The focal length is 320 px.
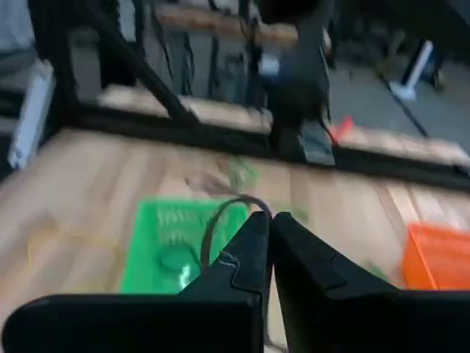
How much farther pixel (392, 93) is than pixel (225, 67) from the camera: 0.955 m.
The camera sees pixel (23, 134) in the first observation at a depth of 0.446 m.
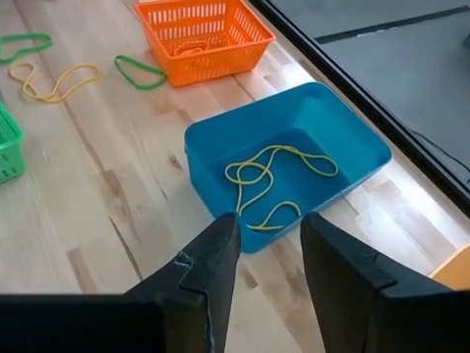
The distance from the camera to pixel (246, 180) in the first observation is 0.481 m.
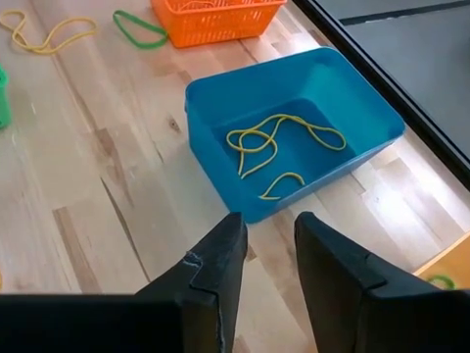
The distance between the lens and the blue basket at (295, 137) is 0.347 m.
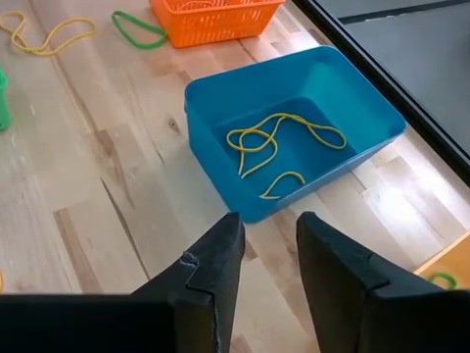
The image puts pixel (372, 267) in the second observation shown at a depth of 0.068 m.
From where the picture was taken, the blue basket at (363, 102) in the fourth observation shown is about 0.328 m away.
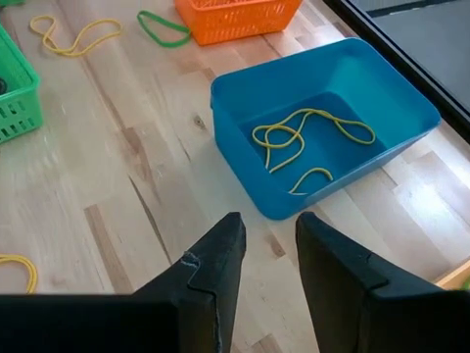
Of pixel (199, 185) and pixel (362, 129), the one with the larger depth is pixel (362, 129).
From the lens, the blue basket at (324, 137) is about 0.334 m away.
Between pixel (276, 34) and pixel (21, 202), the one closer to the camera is pixel (21, 202).
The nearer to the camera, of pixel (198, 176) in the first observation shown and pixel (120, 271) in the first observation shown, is pixel (120, 271) in the first observation shown.
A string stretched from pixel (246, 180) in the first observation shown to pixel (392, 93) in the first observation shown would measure 3.591 m.
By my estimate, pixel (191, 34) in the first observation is 1.499 m from the camera.
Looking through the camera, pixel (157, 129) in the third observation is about 0.320 m away.
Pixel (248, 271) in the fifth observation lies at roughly 0.256 m from the camera.
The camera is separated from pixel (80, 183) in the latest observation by 0.274 m.
